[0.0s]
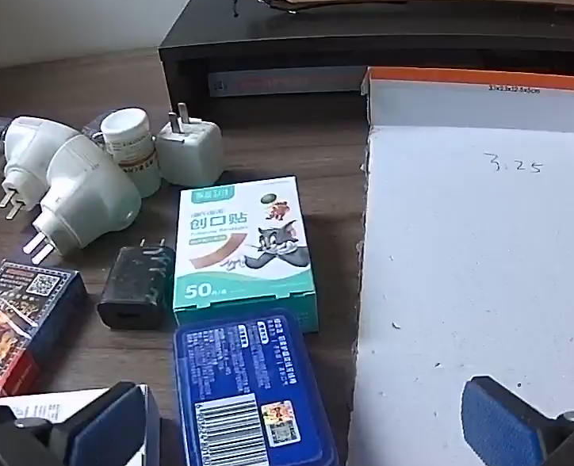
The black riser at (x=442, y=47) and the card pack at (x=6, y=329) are 34.3 cm apart.
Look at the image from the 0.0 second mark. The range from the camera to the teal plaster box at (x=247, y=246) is 30.7 cm.
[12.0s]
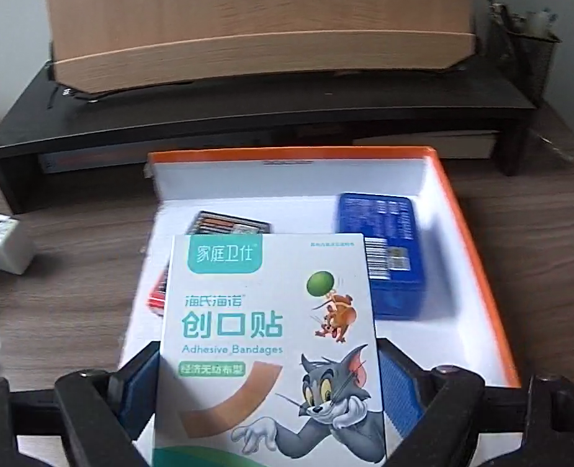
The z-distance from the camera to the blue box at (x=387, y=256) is 29.2 cm.
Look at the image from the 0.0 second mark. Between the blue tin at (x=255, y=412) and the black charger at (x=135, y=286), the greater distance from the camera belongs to the black charger.
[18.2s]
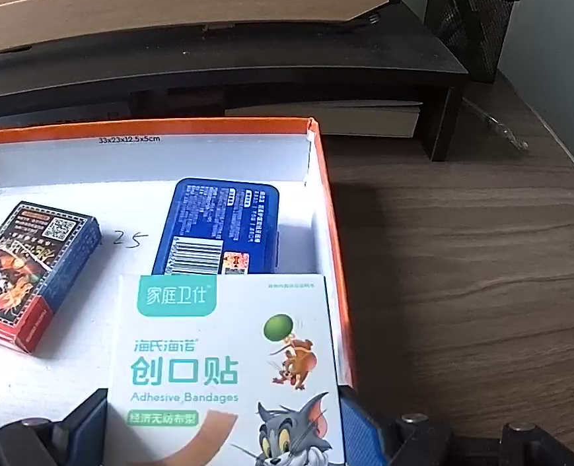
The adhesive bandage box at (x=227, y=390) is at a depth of 12.3 cm.
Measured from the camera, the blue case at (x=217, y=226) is 24.6 cm away.
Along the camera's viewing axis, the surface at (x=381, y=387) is 22.9 cm out.
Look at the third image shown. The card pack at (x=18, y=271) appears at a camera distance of 23.6 cm.
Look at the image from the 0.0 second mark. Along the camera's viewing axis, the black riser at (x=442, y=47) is 40.6 cm out.
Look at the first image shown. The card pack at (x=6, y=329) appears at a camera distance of 29.0 cm.
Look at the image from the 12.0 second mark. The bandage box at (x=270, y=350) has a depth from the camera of 12.6 cm.
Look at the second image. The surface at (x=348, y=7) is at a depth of 36.7 cm.
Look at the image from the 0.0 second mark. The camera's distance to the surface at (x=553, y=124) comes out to 41.7 cm.
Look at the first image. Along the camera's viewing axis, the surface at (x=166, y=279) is 31.3 cm out.
